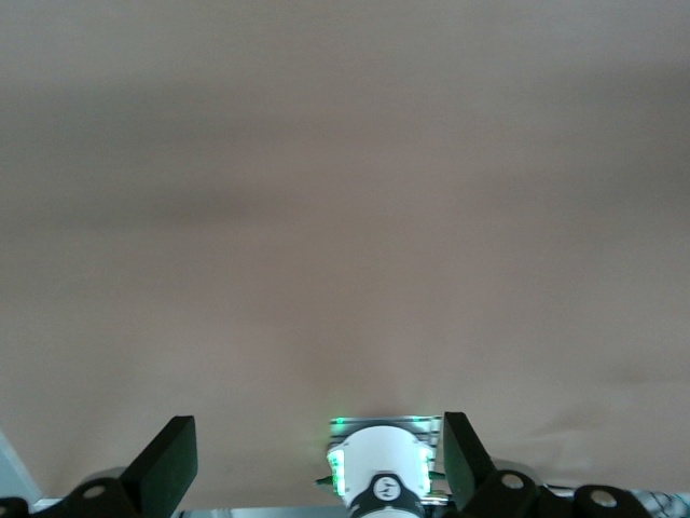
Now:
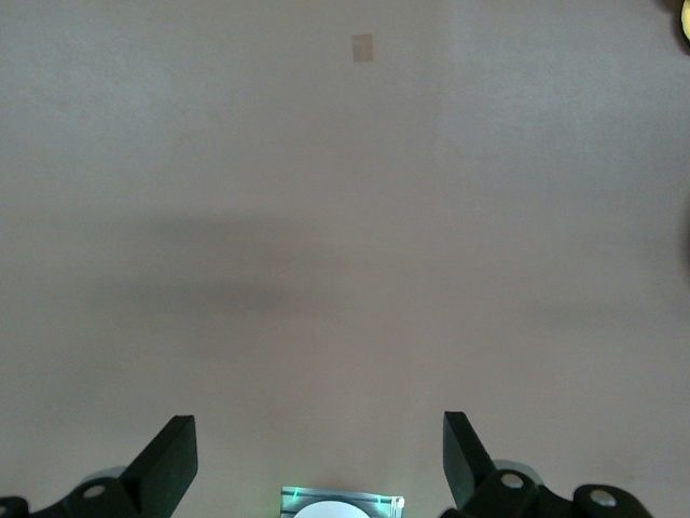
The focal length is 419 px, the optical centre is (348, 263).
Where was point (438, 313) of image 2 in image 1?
[478, 257]
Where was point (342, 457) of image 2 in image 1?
[385, 389]
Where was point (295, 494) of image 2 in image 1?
[341, 422]
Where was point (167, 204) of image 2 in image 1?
[189, 172]
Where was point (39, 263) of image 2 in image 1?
[57, 246]
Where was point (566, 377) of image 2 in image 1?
[595, 303]
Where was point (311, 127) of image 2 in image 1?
[343, 75]
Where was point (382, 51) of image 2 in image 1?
out of view
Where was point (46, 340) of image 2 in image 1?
[82, 318]
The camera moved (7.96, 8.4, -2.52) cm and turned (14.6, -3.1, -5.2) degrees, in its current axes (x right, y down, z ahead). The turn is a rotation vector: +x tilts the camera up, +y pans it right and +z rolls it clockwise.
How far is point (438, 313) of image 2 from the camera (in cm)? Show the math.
Same point in image 1: (478, 257)
Lens distortion: small
Without the rotation = (478, 257) rotated by (-14.6, 3.1, 5.2) degrees = (503, 380)
Parallax in y = 380 − 313 = 67 px
Pixels from centre = 380 − 263 = 117 px
Depth = (focal length × move down − pixels from centre × move ahead) ÷ parallax = (419 × 8.4 − 117 × (-2.52)) ÷ 67 = (3519.6 − (-294.84)) ÷ 67 = 3814.44 ÷ 67 = 56.9 cm
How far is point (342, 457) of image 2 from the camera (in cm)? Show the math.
Same point in image 1: (385, 389)
Lens distortion: small
Without the rotation = (385, 389) rotated by (-14.6, 3.1, 5.2) degrees = (396, 524)
Parallax in y = 524 − 457 = 67 px
Pixels from centre = 524 − 263 = 261 px
Depth = (focal length × move down − pixels from centre × move ahead) ÷ parallax = (419 × 8.4 − 261 × (-2.52)) ÷ 67 = (3519.6 − (-657.72)) ÷ 67 = 4177.32 ÷ 67 = 62.3 cm
